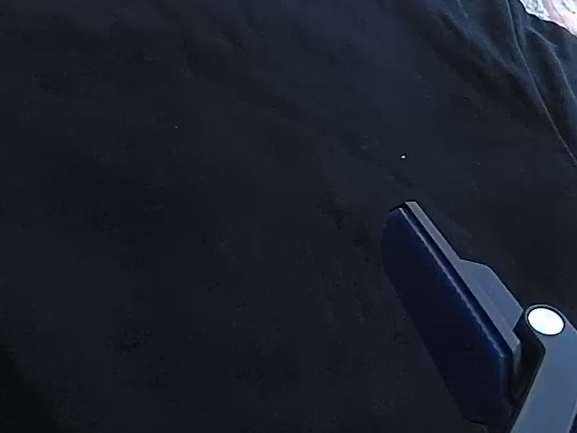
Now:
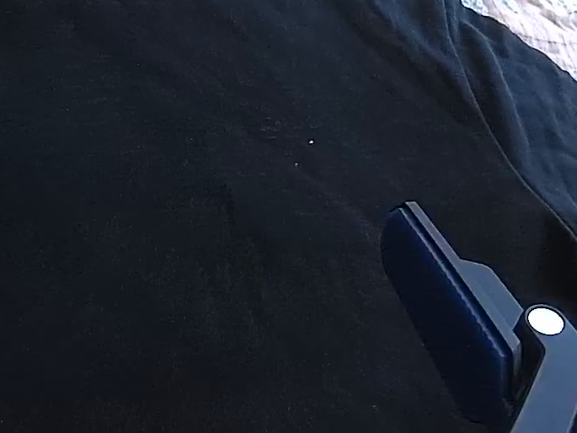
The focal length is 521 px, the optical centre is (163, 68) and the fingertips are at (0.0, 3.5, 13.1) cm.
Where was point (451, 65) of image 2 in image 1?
[520, 73]
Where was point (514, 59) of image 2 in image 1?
[575, 61]
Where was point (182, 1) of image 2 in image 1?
[282, 33]
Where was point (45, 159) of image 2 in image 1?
[181, 189]
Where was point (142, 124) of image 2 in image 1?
[261, 151]
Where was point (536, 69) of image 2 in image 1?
out of view
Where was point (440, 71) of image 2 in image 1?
[511, 80]
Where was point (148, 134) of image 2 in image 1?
[267, 160]
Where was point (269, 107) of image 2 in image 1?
[365, 127]
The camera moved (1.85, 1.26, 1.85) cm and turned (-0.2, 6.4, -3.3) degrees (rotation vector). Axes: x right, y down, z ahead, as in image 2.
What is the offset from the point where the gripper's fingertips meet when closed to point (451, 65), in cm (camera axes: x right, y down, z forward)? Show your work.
Same point in image 1: (520, 73)
Lens distortion: too large to triangulate
Depth ≈ 21.0 cm
Right of the camera ≈ 13.0 cm
Down from the camera ≈ -0.1 cm
Offset = (right, down, depth) - fingertips = (13.0, -0.1, 21.0) - (0.0, 3.5, 13.1) = (13.0, -3.6, 7.9) cm
Would closing now pinch that exact spot? no
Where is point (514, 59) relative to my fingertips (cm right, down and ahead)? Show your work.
Same point in image 1: (575, 61)
Lens distortion: too large to triangulate
Depth ≈ 22.5 cm
Right of the camera ≈ 18.1 cm
Down from the camera ≈ -0.5 cm
Offset = (right, down, depth) - fingertips = (18.1, -0.5, 22.5) - (0.0, 3.5, 13.1) = (18.1, -4.0, 9.4) cm
Would closing now pinch that exact spot? no
